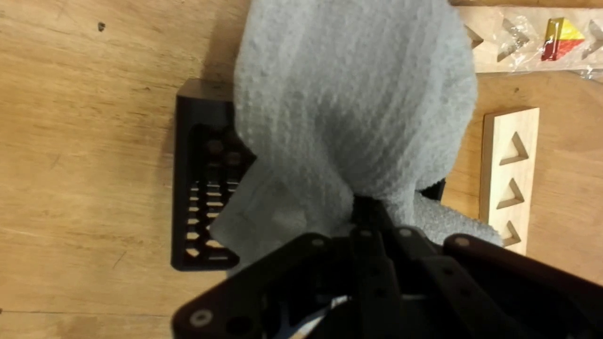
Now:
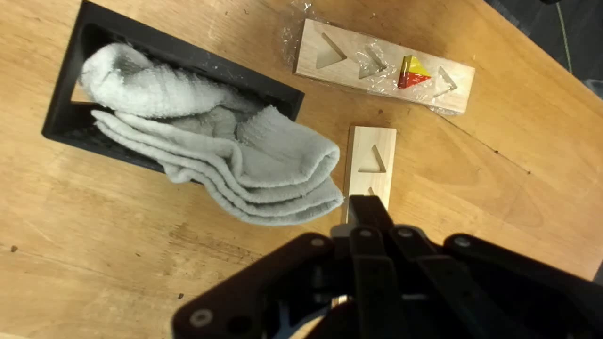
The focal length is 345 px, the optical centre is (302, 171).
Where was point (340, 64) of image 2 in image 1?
[476, 51]
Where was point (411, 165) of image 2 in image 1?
[551, 140]
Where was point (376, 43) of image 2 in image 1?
[517, 14]
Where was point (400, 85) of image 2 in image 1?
[548, 58]
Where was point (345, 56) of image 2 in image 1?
[481, 40]
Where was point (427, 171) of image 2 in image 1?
[567, 142]
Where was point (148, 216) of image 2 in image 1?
hidden
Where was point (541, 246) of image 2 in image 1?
out of view
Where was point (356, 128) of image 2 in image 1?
[495, 118]
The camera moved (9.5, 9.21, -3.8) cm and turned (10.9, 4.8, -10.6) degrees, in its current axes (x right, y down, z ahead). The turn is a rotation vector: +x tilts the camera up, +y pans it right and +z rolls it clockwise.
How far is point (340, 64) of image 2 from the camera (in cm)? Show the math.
In image 1: (476, 51)
Lens distortion: small
Without the rotation = (476, 51) rotated by (-10.9, -4.8, 10.6) degrees = (447, 152)
Disparity in x = 447 - 340 = 107 px
Pixels from centre = 447 - 302 = 145 px
Depth = (focal length · move right - pixels from centre · move ahead) / disparity = (345 · 9.5 - 145 · (-3.8)) / 107 = (3277.5 - (-551)) / 107 = 3828.5 / 107 = 35.8 cm
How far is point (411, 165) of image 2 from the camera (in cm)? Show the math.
In image 1: (551, 140)
Lens distortion: small
Without the rotation = (551, 140) rotated by (-10.9, -4.8, 10.6) degrees = (508, 247)
Disparity in x = 508 - 411 = 97 px
Pixels from centre = 508 - 302 = 206 px
Depth = (focal length · move right - pixels from centre · move ahead) / disparity = (345 · 9.5 - 206 · (-3.8)) / 97 = (3277.5 - (-782.8)) / 97 = 4060.3 / 97 = 41.9 cm
